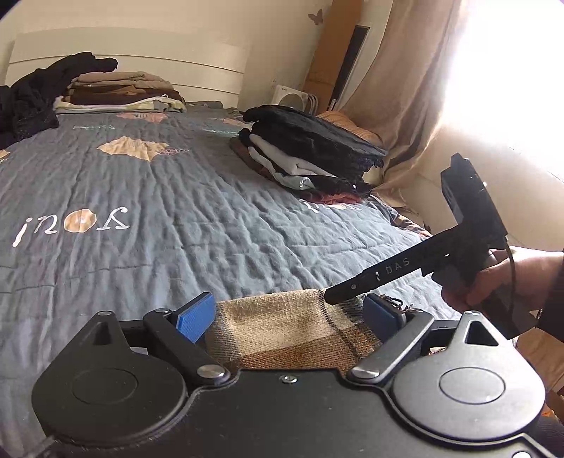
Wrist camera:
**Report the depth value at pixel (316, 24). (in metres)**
About 1.731 metres.

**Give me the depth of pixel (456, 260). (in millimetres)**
198 millimetres from the camera.

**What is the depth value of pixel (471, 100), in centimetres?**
100.7 centimetres.

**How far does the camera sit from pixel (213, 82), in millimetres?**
Close to 1553 millimetres.

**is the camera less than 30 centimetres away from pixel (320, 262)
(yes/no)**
No.

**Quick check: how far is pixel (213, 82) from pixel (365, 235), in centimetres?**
My estimate is 160.5 centimetres.

